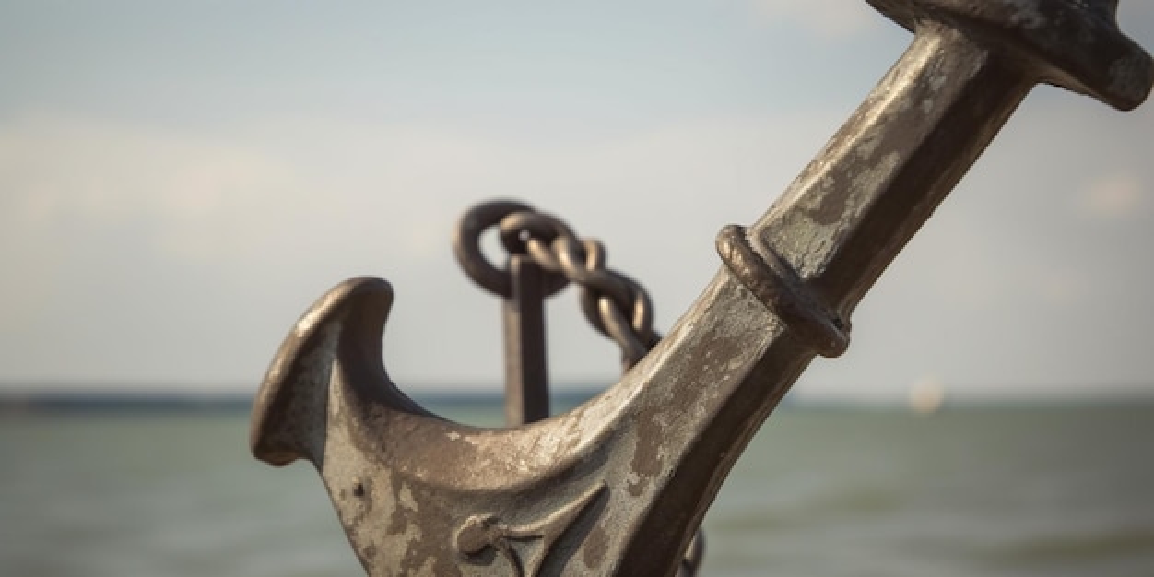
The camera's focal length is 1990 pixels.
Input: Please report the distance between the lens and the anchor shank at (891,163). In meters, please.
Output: Roughly 1.89 m.
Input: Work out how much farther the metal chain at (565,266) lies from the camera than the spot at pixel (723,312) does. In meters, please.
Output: Roughly 0.48 m.
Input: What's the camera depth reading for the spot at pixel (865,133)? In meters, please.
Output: Roughly 1.91 m.
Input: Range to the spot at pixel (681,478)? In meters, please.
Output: Roughly 1.96 m.
